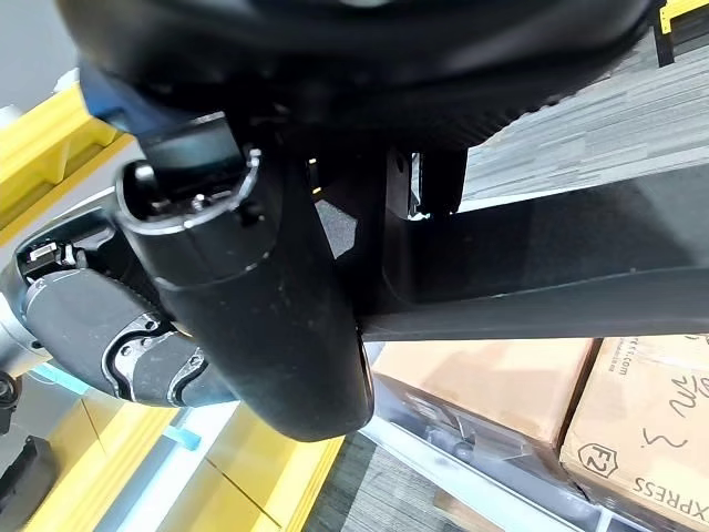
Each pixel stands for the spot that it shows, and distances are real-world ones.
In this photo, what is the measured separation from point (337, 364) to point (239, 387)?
0.019 metres

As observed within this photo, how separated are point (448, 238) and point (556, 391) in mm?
403

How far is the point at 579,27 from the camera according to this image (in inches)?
1.66

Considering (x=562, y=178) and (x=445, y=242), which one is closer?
(x=445, y=242)

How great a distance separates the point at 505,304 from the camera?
0.200 feet

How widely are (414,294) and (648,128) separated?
1.505 m

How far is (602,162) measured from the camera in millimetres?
1152

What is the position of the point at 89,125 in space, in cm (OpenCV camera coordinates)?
(-38.9, -21.8, 49.9)

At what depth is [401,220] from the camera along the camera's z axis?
0.252 ft

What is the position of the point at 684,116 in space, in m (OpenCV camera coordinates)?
(1.041, -0.490, 1.043)

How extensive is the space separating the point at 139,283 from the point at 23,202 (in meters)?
0.476

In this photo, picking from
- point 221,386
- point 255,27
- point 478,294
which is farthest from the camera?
point 221,386

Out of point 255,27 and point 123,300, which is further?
point 123,300

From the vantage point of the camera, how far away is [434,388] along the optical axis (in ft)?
1.543

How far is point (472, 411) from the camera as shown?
42.3cm

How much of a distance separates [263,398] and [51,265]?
15.1 cm

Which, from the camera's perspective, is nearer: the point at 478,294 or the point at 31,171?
the point at 478,294

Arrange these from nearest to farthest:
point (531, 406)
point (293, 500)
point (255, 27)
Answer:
point (255, 27)
point (531, 406)
point (293, 500)

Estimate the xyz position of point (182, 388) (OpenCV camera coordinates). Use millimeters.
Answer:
(-72, 49, 143)

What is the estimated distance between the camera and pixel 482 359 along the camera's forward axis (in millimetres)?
464

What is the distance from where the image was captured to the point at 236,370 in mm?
62

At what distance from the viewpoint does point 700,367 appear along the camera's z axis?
28.8cm

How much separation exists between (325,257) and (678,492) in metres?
0.359
